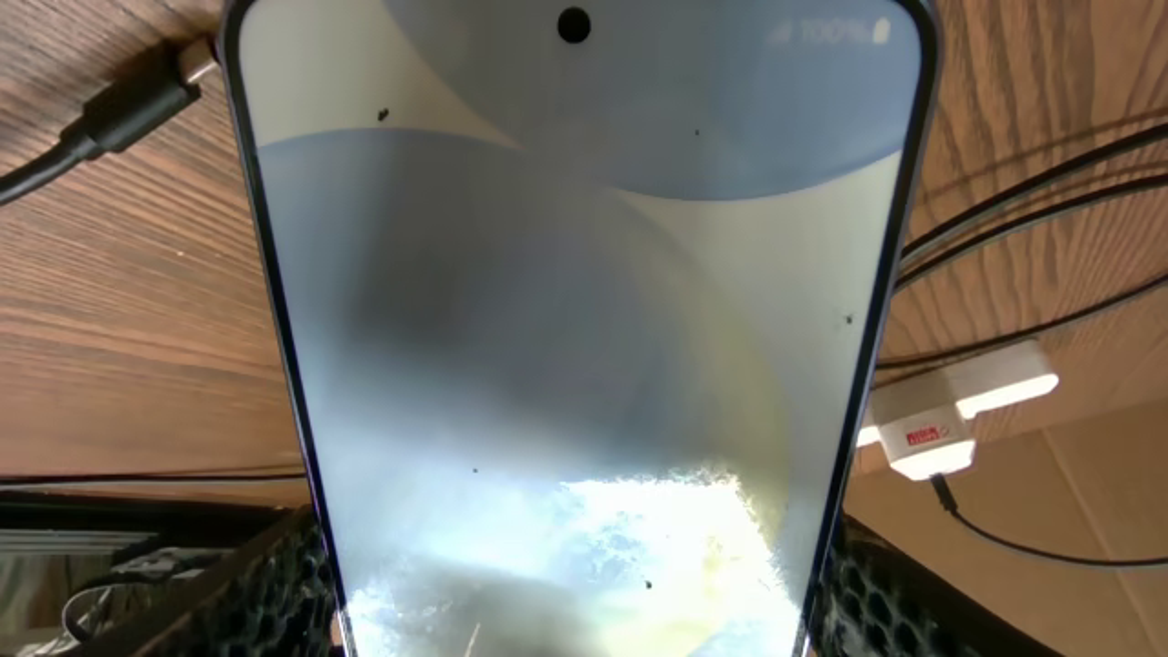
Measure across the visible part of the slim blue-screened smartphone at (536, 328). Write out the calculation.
True size ≈ 7.2 cm
Opposite edges: (280, 328), (880, 328)
Apparent size = 880 - 280 = 600 px
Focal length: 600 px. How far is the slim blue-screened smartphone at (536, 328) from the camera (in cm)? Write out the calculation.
Depth = focal length × true size / apparent size = 600 × 7.2 / 600 = 7.2 cm
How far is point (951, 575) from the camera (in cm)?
66.2
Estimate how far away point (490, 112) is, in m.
0.06
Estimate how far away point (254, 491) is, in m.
0.37
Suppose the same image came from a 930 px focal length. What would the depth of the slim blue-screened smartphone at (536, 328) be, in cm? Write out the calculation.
Depth = focal length × true size / apparent size = 930 × 7.2 / 600 = 11.2 cm
